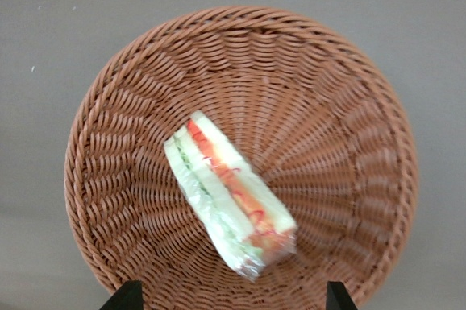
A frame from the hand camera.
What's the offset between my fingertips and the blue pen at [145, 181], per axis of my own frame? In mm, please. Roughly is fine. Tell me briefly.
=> This image doesn't seem to have a blue pen in it.
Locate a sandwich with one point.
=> [230, 194]
